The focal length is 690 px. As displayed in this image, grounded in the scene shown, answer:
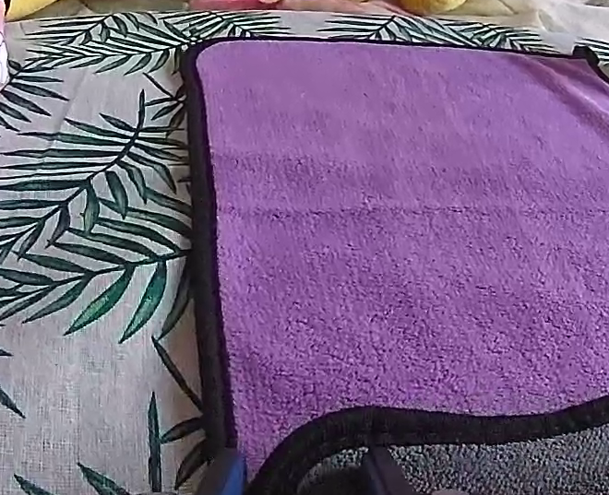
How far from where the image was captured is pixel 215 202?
0.255 meters

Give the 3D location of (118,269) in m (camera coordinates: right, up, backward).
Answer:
(-0.062, -0.007, -0.224)

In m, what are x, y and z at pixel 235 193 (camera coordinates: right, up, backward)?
(-0.026, 0.021, -0.262)

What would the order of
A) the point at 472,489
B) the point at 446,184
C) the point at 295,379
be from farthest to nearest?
the point at 446,184 → the point at 295,379 → the point at 472,489

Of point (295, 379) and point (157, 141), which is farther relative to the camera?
point (157, 141)

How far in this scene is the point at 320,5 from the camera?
1.696ft

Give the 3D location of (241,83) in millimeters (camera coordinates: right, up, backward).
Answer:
(-32, 85, -347)

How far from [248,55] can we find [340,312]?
8.19 inches

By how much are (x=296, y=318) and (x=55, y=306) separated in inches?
3.01

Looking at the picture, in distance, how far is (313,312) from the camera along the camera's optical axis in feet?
0.712

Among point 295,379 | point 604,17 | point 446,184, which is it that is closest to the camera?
point 295,379

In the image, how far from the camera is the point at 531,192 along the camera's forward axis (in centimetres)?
28.9

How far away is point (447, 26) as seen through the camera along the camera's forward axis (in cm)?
46.3

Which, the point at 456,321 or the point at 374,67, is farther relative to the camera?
the point at 374,67

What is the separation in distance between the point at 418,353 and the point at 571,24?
50.2 centimetres

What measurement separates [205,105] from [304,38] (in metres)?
0.115

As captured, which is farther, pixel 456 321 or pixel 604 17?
pixel 604 17

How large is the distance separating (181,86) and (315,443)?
0.823 feet

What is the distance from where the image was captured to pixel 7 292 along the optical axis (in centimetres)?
21.2

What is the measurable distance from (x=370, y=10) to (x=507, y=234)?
13.06 inches

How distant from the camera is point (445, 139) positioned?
319 millimetres

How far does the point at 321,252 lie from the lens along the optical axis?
9.53 inches

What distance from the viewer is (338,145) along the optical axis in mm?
303
